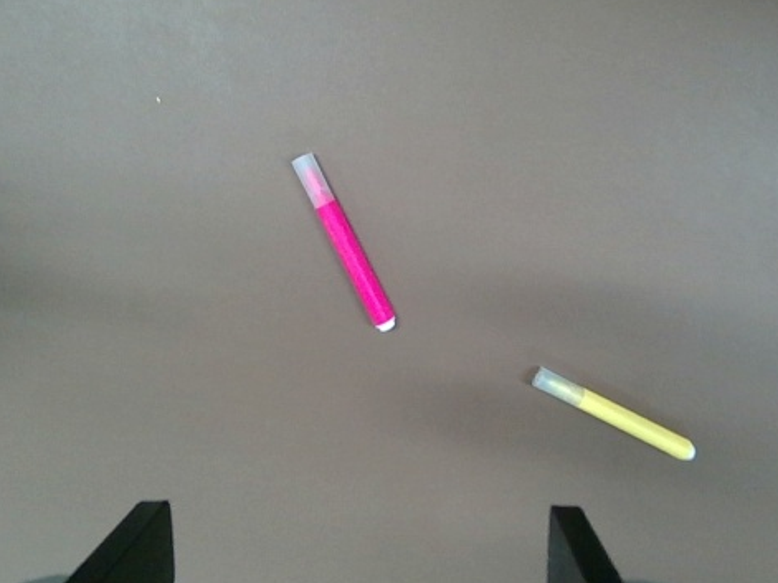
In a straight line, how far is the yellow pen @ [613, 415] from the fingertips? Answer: approximately 34.1 centimeters
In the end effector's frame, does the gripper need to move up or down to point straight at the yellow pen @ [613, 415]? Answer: down
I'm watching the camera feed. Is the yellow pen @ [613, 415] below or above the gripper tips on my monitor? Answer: above
